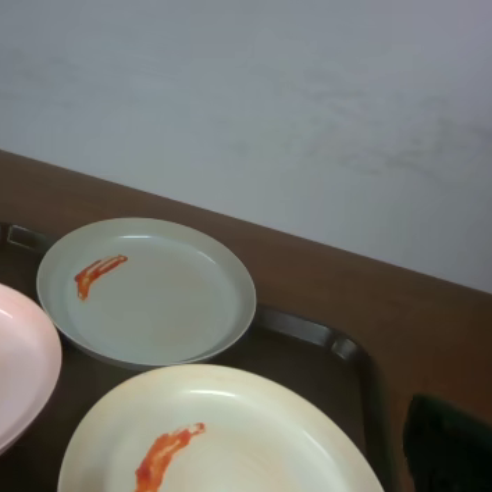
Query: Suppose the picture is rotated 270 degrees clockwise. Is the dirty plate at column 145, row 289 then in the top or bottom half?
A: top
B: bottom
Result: B
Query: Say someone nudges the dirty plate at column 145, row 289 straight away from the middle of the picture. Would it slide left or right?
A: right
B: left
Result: B
